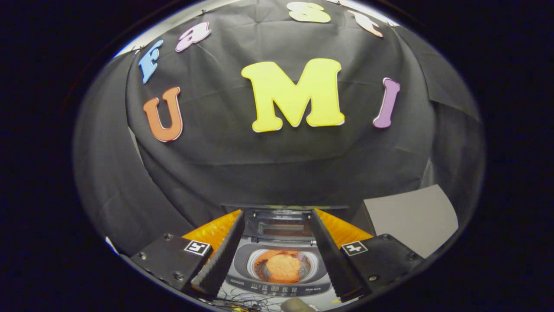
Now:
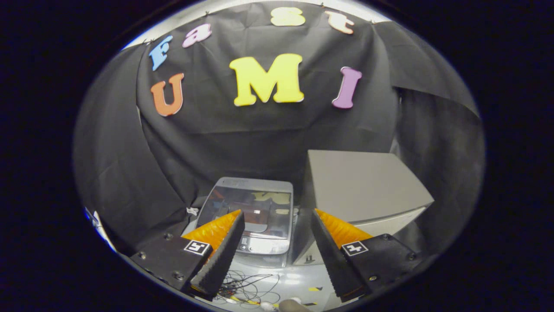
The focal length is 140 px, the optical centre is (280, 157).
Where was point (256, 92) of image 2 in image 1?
[283, 112]
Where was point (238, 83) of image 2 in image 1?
[256, 99]
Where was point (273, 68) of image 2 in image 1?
[304, 78]
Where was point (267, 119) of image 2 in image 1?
[296, 148]
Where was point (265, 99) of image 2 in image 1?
[295, 123]
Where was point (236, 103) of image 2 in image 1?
[256, 128]
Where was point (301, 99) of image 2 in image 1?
[342, 121]
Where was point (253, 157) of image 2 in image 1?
[279, 190]
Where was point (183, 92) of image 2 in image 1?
[182, 112]
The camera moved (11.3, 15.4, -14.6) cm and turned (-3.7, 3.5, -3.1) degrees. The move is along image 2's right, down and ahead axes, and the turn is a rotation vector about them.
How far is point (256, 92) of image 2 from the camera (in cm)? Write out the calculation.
Match in image 1: (283, 112)
Lens distortion: too large to triangulate
Depth by eye ≈ 62.2 cm
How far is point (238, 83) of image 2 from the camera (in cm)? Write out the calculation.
Match in image 1: (256, 99)
Lens distortion: too large to triangulate
Depth by eye ≈ 58.9 cm
